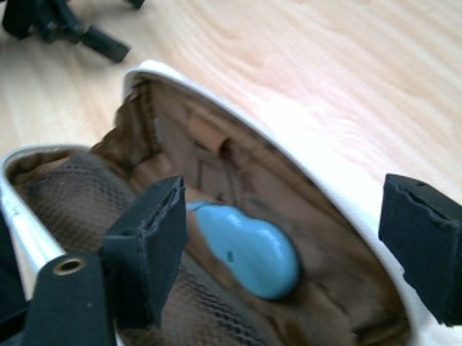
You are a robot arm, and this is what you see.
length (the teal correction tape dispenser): 0.075 m
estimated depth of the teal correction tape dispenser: 0.194 m
